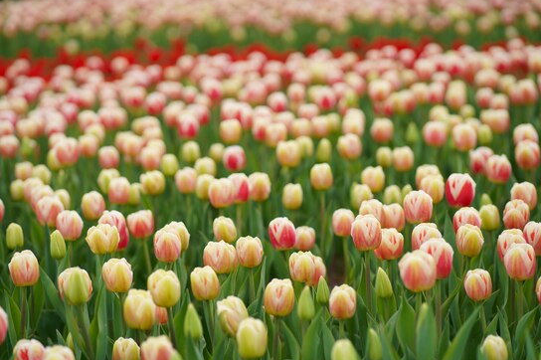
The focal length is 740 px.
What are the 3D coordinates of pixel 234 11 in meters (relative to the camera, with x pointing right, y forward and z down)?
(-0.44, 8.91, -2.04)

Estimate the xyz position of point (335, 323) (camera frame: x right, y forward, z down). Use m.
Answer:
(0.22, 2.50, 0.49)

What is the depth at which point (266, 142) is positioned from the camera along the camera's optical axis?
3908 millimetres

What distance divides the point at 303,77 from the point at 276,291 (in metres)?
3.35

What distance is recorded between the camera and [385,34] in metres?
7.31

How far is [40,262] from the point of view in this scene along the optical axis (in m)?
2.89

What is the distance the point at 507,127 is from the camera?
12.9 ft

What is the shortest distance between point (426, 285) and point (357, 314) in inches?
15.0

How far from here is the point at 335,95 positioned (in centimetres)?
478

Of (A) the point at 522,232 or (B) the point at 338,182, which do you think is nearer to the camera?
(A) the point at 522,232

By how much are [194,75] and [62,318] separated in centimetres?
354

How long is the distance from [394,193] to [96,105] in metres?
3.10

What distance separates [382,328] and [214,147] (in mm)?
2049

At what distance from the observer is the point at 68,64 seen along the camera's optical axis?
6520 millimetres

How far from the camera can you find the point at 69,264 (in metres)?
2.52

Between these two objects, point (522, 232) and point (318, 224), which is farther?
point (318, 224)

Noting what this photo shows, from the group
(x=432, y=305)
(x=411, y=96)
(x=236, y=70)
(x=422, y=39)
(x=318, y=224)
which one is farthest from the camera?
(x=422, y=39)

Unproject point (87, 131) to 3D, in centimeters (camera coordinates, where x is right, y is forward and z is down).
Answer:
(-100, 398, -26)

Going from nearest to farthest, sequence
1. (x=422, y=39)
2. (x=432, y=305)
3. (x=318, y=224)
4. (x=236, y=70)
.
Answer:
1. (x=432, y=305)
2. (x=318, y=224)
3. (x=236, y=70)
4. (x=422, y=39)

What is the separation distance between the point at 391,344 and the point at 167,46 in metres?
6.37

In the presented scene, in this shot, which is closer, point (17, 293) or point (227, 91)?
point (17, 293)

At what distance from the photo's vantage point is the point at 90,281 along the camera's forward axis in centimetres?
206

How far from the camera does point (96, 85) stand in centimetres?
536
